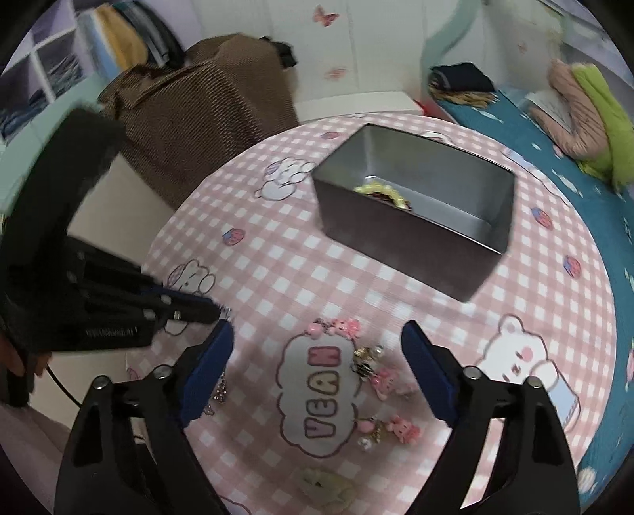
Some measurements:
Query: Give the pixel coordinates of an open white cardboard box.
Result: Open white cardboard box not visible.
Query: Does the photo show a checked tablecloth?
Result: Yes.
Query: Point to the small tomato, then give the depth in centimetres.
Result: Not in view.
